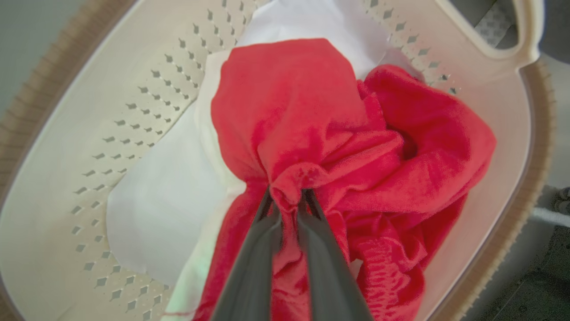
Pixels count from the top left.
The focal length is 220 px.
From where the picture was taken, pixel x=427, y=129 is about 14.0 centimetres away.
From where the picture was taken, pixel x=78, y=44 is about 9.9 centimetres away.
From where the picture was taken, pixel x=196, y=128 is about 19.4 centimetres away.
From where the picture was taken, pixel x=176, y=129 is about 19.3 centimetres away.
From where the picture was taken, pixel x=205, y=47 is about 16.9 centimetres away.
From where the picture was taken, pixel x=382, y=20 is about 15.4 centimetres away.
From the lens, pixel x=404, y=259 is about 12.5 centimetres away.
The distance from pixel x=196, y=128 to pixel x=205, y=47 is 6.6 centimetres.
